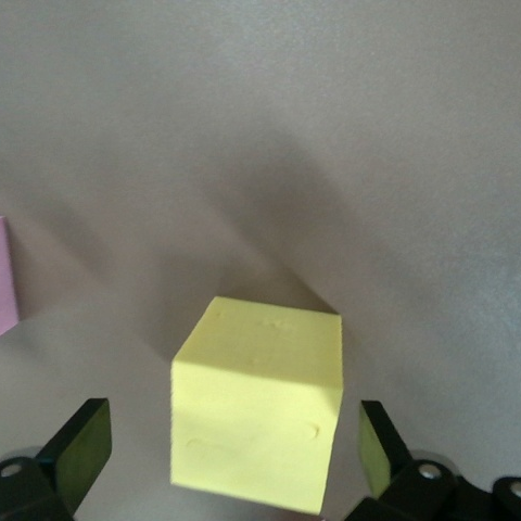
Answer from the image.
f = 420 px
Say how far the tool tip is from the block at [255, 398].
About 20 mm from the block at [255, 398].

